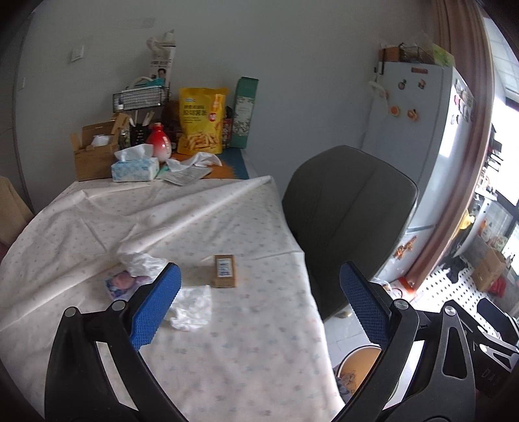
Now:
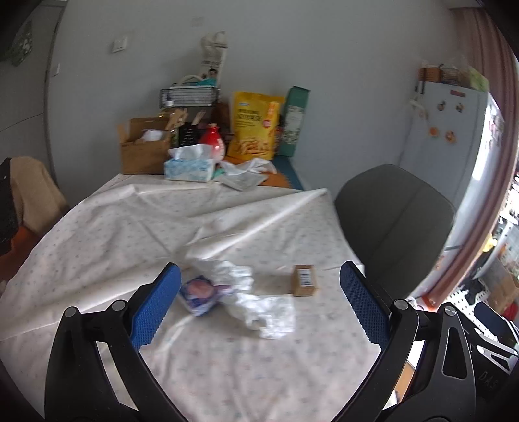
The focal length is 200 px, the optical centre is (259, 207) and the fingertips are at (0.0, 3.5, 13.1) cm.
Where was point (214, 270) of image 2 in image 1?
[132, 262]
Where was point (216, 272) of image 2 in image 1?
[133, 263]
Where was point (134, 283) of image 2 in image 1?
[74, 280]
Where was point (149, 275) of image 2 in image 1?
[85, 271]
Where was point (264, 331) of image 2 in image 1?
[175, 322]
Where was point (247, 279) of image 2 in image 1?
[157, 269]
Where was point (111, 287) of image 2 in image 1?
[58, 284]
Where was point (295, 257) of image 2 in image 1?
[223, 247]
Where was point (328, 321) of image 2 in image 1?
[251, 314]
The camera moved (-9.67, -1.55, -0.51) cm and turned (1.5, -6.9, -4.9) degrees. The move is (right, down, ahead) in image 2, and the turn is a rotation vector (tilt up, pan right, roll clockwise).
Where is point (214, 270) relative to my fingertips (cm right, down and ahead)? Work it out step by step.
Same point in image 1: (132, 262)
Lens distortion: too large to triangulate
Estimated depth ~ 25.6 cm
Right of the camera ~ -6.0 cm
Down from the camera ~ 8.4 cm
From the fingertips = (right, down, depth) - fingertips = (-6.0, 8.4, 25.6) - (0.0, 3.5, 13.1) = (-6.0, 4.9, 12.5) cm
Is that point where the fingertips would close? no
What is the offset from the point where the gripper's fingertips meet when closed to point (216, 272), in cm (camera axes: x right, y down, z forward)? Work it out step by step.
Same point in image 1: (133, 263)
Lens distortion: too large to triangulate
Estimated depth ~ 25.1 cm
Right of the camera ~ -5.6 cm
Down from the camera ~ 8.5 cm
From the fingertips = (right, down, depth) - fingertips = (-5.6, 8.5, 25.1) - (0.0, 3.5, 13.1) = (-5.6, 5.0, 12.0) cm
Is that point where the fingertips would close? no
